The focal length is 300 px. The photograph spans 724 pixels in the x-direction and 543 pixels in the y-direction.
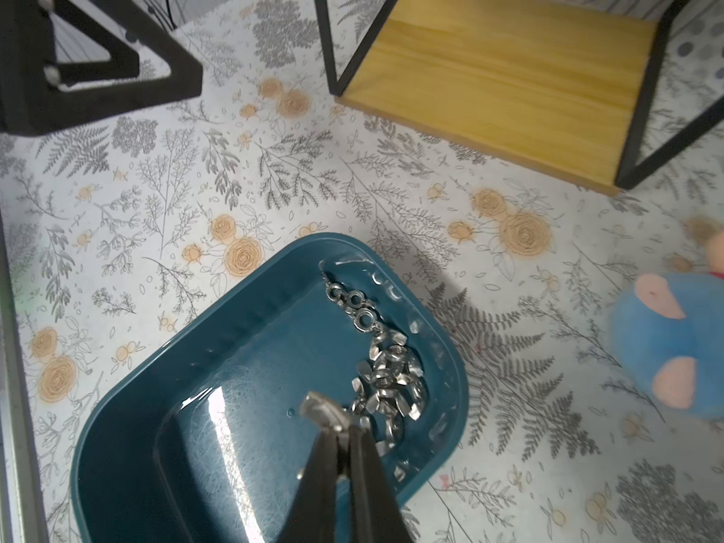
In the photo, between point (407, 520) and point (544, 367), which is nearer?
point (407, 520)

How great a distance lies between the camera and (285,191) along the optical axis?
1.041ft

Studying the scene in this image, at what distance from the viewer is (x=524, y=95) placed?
33.6cm

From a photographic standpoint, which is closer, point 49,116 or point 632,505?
point 49,116

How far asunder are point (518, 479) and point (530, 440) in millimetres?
27

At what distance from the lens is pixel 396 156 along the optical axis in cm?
32.2

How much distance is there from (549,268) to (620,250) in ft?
0.199

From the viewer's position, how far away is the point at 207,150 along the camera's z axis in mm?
341

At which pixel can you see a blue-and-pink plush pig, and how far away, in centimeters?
(702,347), 18.8 centimeters

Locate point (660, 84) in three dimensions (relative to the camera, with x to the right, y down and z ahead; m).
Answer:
(0.308, -0.181, 0.337)

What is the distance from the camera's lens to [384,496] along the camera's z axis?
6.7 centimetres

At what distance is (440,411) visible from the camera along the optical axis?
21.8 cm

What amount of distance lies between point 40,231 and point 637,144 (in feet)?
2.043

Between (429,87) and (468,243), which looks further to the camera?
(429,87)

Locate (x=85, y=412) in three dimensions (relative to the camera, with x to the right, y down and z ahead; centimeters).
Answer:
(-24.7, 11.7, 25.5)

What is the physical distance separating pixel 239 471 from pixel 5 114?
0.241 metres

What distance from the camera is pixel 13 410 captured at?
25.6 centimetres

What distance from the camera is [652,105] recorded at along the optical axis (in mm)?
323
